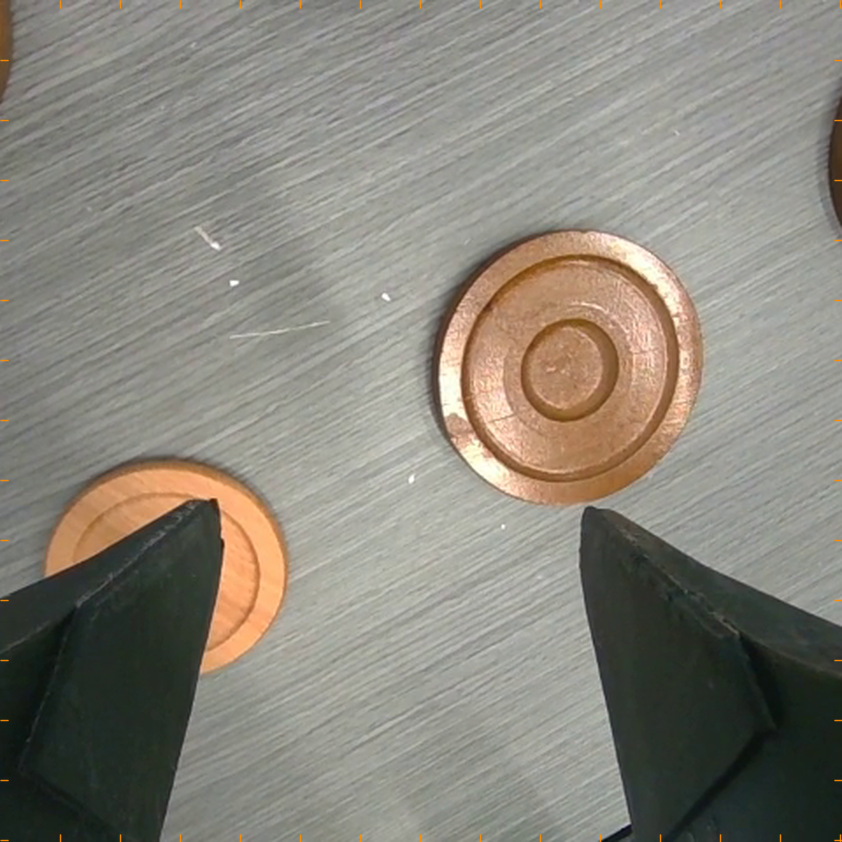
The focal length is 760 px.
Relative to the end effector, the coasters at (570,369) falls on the right.
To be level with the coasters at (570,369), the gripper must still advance 0.128 m.
